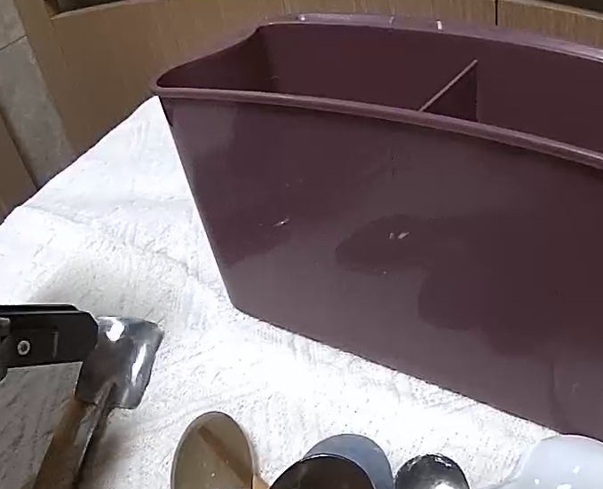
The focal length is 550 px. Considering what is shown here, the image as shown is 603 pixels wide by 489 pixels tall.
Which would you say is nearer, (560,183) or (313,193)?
(560,183)

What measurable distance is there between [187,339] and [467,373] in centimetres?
12.0

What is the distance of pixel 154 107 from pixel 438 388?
0.342 m

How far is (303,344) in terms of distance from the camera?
0.217 meters

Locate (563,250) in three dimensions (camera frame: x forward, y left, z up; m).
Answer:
(0.128, -0.066, 0.001)

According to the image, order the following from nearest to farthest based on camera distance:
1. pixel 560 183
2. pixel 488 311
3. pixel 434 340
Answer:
pixel 560 183 → pixel 488 311 → pixel 434 340

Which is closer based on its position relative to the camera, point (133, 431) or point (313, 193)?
point (313, 193)

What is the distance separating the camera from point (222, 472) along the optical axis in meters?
0.170

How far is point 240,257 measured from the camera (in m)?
0.204

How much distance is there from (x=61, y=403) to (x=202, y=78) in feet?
0.484

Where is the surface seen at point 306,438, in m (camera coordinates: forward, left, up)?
(0.185, -0.002, -0.068)

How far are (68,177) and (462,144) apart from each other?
0.327 m

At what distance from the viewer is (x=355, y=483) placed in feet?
0.389

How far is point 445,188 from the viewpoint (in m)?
0.137

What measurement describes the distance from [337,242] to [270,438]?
0.247 ft

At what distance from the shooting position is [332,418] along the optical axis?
7.47 inches

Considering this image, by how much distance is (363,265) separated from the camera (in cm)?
17.1

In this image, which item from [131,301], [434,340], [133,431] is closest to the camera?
[434,340]

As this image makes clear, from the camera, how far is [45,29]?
515 millimetres

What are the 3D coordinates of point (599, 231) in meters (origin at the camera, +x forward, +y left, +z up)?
(0.119, -0.072, 0.006)

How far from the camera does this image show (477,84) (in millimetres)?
189

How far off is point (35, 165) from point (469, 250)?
0.586 metres

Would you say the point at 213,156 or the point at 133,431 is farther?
the point at 133,431
